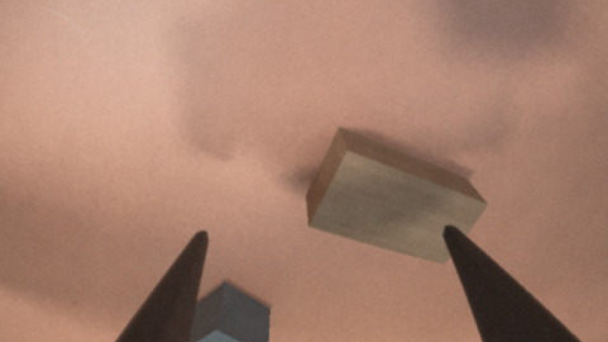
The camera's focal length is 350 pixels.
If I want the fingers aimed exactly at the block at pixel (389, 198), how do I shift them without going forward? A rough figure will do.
Right 2 centimeters and up 0 centimeters.
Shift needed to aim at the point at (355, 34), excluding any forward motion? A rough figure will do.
Right 1 centimeter and up 5 centimeters.
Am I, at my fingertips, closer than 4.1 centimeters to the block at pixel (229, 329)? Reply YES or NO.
NO.
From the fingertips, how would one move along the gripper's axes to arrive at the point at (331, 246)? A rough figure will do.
Right 1 centimeter, down 3 centimeters and forward 3 centimeters.
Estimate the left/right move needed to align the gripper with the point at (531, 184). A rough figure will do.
Right 9 centimeters.
